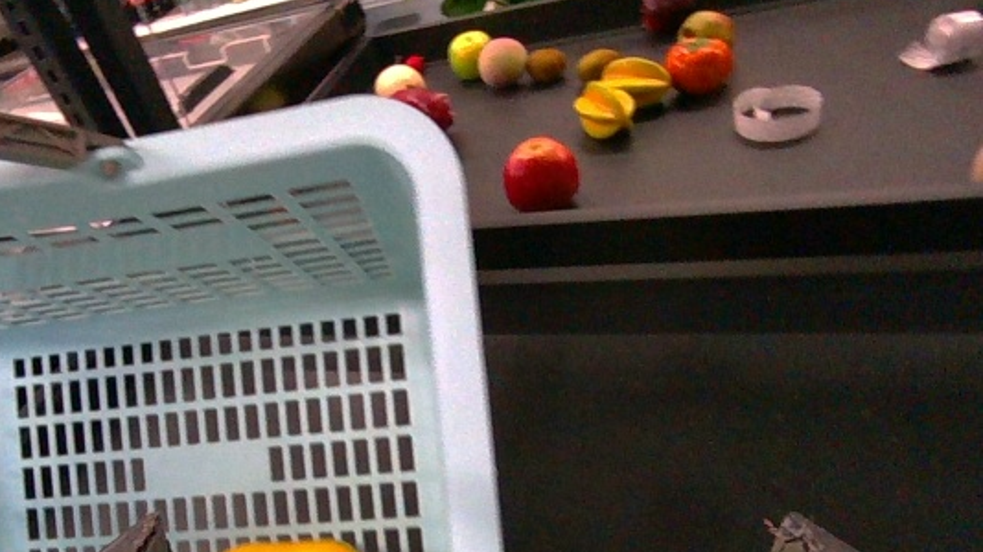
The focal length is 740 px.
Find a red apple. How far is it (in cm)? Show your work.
Position in the image: (543, 166)
Endpoints: (503, 173), (578, 173)
Apparent size = 578 − 503 = 75 px
Real size ≈ 9.2 cm
Depth = focal length × real size ÷ apparent size = 740 × 9.2 ÷ 75 = 90.8 cm
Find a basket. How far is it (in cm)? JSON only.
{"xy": [212, 330], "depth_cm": 46.1}
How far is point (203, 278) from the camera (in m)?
0.40
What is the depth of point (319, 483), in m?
0.45
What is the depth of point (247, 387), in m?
0.47
